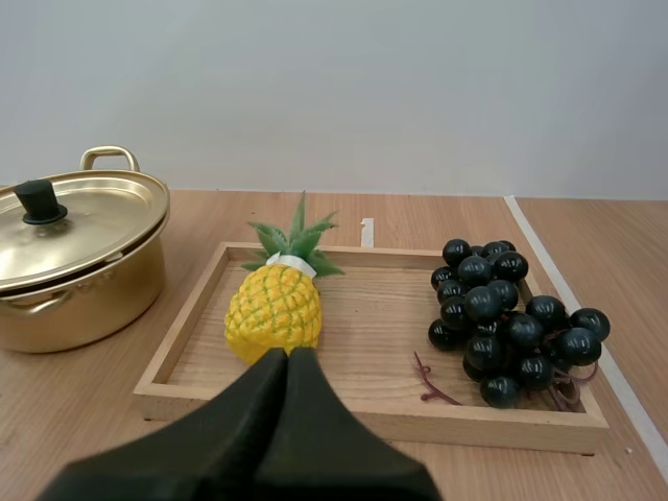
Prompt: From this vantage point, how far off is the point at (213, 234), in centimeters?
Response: Approximately 41.9 cm.

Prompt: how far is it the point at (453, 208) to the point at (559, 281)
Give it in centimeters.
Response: Roughly 14.7 cm.

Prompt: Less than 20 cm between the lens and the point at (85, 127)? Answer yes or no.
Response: no

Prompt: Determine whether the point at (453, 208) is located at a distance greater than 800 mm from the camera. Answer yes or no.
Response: no

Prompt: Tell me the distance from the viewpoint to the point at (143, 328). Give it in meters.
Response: 0.307 m.

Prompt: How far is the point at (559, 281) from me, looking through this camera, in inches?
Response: Close to 13.7 in.

